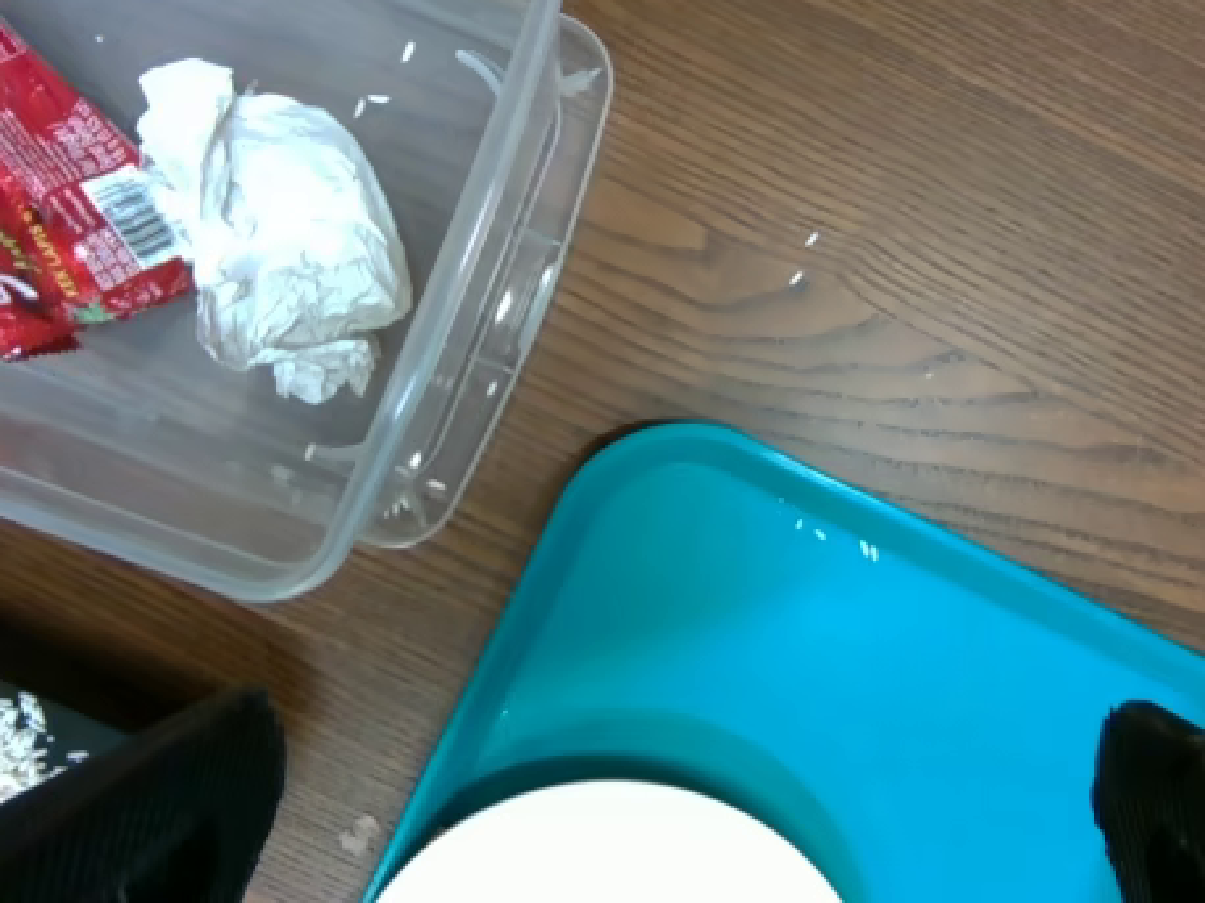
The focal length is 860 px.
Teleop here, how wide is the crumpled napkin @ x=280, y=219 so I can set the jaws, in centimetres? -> approx. 5.8 centimetres
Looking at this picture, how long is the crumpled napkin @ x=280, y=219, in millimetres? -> approx. 103 millimetres
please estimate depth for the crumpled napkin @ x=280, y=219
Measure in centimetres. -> approx. 25.2 centimetres
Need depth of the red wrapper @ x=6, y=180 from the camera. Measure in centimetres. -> approx. 25.3 centimetres
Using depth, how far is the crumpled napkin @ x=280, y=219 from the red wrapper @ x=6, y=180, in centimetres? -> approx. 8.4 centimetres
